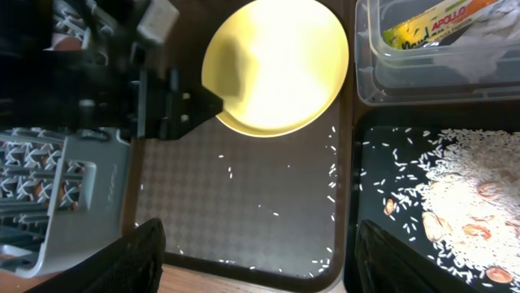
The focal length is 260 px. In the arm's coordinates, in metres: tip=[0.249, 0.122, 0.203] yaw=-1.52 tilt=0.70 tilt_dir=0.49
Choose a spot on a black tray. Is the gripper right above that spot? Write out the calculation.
Black tray: at (488, 116)
Going straight down, the gripper lands at: (322, 213)
Error right in the picture ≈ 0.161 m
Error up in the picture ≈ 0.094 m
Picture right, in the arm's axes = (cos(yaw), sin(yaw)) = (cos(-1.52), sin(-1.52)) = (0.051, -0.999)
Picture up, in the arm's axes = (-sin(yaw), cos(yaw)) = (0.999, 0.051)
Move = error right × picture right + error up × picture up = 0.161 × (0.051, -0.999) + 0.094 × (0.999, 0.051) = (0.102, -0.156) m
Goal = tip + move = (0.249, 0.122) + (0.102, -0.156) = (0.351, -0.034) m
Distance to move = √(0.102² + (-0.156)²) = 0.186 m
Lined up (within 0.02 m)? 0.186 ≥ 0.02, so no
